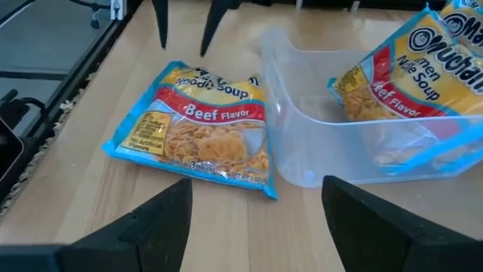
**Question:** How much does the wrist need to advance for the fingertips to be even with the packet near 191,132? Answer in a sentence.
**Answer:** The forward distance from the fingertips along the gripper's axis to the packet near 191,132 is 11.4 cm.

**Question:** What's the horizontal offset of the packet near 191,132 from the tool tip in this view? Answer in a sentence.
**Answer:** The left/right gap between the gripper fingers and the packet near 191,132 measures 4.3 cm left.

